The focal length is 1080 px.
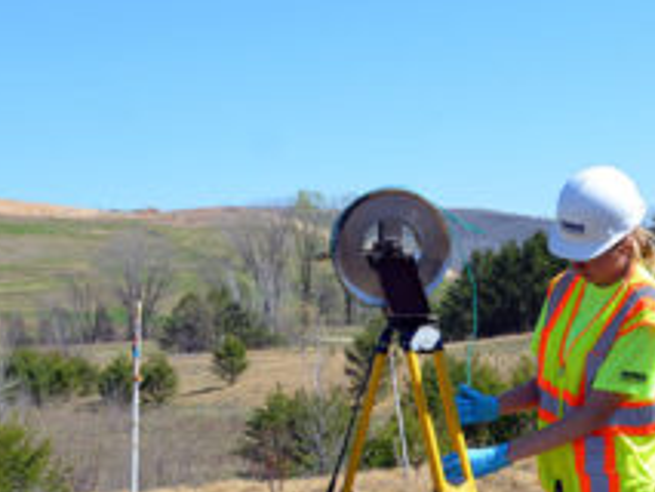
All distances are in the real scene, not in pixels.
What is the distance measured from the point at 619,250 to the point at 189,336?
5170 cm

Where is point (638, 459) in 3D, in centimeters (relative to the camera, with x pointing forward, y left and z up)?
(301, -88, -60)

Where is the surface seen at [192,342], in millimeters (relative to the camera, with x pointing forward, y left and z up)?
(53906, 6780, -4897)

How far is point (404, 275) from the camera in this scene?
313 centimetres

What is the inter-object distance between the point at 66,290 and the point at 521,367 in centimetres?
6254

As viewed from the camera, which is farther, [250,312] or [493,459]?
[250,312]

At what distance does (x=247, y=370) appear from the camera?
4258 cm

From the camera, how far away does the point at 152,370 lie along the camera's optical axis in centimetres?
3673

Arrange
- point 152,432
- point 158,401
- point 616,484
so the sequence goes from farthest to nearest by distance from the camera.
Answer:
point 158,401 → point 152,432 → point 616,484

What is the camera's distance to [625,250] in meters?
3.08

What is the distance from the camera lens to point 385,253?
126 inches

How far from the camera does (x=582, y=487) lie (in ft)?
10.1

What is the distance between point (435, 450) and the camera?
2969 millimetres

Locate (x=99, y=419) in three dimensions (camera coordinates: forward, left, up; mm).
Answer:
(31995, 6814, -5217)

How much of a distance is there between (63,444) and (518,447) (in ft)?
78.6

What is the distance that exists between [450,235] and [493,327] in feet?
143

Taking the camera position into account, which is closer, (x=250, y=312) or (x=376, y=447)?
(x=376, y=447)

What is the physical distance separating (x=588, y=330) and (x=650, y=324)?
0.20m

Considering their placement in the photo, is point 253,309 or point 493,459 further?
point 253,309

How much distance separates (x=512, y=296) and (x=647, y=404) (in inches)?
1612

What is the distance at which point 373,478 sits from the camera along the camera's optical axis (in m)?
11.1

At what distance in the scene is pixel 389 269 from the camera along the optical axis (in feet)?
10.3

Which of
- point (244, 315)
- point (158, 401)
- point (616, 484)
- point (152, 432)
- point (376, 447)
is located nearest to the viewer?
point (616, 484)
